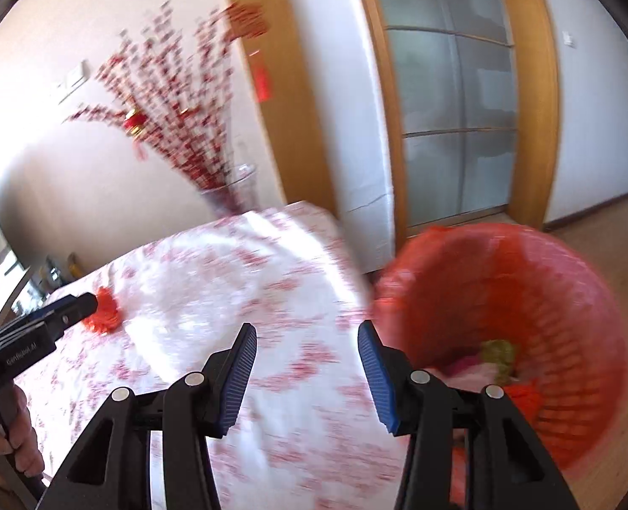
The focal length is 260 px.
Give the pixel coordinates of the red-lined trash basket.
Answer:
(562, 292)

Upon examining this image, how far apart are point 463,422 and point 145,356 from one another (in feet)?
0.94

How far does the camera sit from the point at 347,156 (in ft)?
2.55

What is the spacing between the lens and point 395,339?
182 mm

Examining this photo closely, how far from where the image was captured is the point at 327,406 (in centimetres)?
16.6

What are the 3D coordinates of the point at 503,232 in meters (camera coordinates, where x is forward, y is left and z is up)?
(0.243, -0.219, 0.028)

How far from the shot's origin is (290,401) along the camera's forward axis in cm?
17.4

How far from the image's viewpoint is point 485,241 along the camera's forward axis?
0.824ft

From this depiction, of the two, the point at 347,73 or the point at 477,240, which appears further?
the point at 347,73

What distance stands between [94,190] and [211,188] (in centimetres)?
60.9

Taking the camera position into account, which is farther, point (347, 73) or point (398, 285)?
point (347, 73)

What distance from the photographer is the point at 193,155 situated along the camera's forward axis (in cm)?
44.7

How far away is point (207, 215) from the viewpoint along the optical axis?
821mm

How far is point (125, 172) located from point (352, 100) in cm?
75.8

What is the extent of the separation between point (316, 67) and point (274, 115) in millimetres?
190

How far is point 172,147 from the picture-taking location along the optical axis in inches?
16.50

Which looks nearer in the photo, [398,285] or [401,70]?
[398,285]

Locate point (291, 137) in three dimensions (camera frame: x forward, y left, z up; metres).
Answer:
(0.700, 0.062, 0.340)
